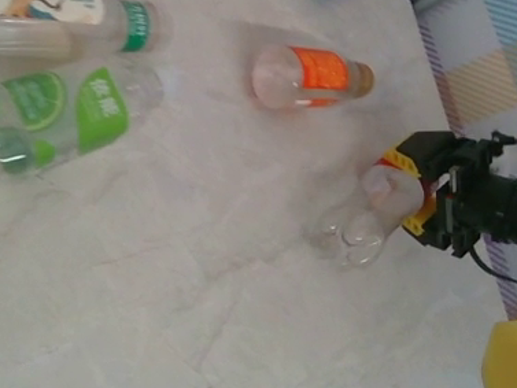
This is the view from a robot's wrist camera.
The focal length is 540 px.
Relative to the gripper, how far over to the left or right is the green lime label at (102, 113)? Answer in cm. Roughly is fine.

7 cm to the left

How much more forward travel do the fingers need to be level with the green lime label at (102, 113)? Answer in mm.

256 mm

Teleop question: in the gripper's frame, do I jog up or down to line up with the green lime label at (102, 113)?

down

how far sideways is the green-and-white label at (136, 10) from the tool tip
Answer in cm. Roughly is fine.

5 cm to the left

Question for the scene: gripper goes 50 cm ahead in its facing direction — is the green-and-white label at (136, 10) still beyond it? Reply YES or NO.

NO

